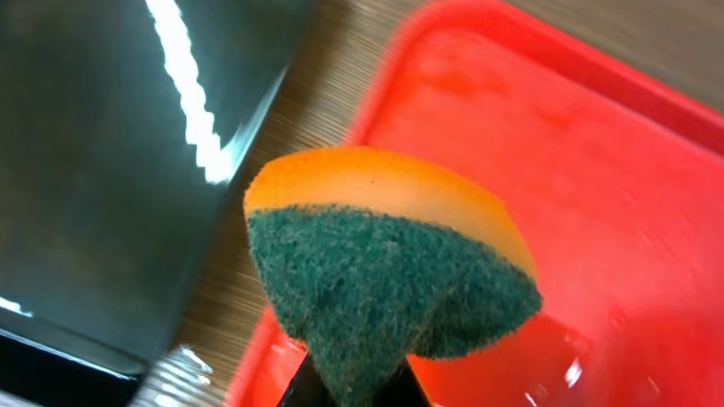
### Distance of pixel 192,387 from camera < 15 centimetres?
No

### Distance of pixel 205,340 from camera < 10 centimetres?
No

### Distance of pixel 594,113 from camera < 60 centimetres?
Yes

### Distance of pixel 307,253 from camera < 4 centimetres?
No

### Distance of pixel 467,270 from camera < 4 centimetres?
No

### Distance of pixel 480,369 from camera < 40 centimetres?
Yes

